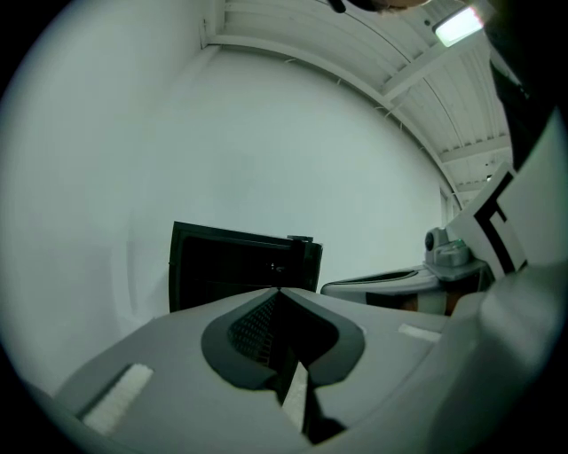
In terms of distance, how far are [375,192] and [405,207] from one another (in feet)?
1.896

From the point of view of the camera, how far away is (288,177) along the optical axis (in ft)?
2.718

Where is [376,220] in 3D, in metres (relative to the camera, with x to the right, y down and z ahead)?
(0.822, -0.045, 1.046)

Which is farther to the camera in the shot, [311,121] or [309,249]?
[311,121]

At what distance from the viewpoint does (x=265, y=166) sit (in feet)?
2.583

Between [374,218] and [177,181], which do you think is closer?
[177,181]

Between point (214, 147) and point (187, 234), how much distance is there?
0.658 metres

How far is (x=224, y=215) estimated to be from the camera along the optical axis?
713 mm

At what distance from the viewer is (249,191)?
75.7cm

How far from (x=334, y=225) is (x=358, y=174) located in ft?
1.695

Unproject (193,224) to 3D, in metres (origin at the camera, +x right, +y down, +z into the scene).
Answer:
(-0.236, -0.002, 0.311)

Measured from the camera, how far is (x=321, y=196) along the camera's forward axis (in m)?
0.891

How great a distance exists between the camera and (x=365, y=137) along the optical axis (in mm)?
1061

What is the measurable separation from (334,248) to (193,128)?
49.30 inches

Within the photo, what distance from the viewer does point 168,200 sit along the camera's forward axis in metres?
0.609

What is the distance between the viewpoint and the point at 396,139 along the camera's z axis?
1254 mm

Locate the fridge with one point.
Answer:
(240,267)

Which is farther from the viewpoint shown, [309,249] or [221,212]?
[221,212]
